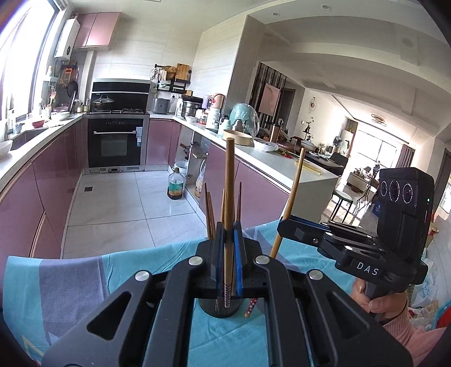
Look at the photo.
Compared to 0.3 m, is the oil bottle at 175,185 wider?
no
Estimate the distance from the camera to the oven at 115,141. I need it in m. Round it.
Estimated at 1.8 m.
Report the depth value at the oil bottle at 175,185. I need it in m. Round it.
The camera is 1.8 m from the oil bottle at 175,185.
